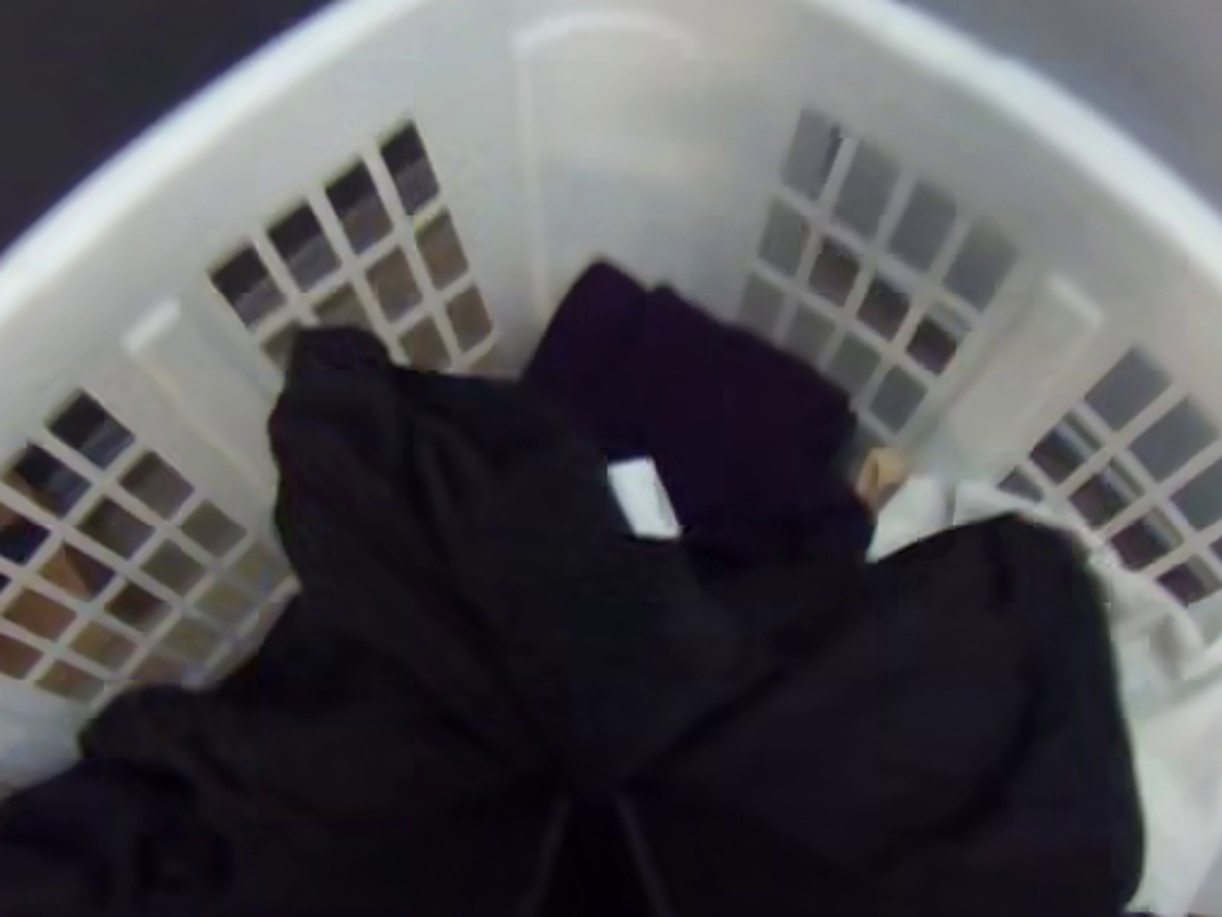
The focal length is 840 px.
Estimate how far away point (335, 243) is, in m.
0.25
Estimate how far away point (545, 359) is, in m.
0.29
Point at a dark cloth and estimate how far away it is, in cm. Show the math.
Location: (683, 393)
Edges: (541, 344), (870, 523)
Span in pixels = √((870 − 541)² + (523 − 344)²) = 375 px
True span ≈ 12.9 cm
Depth = focal length × true span / span in pixels = 840 × 12.9 / 375 = 28.9 cm
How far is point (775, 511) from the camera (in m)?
0.27
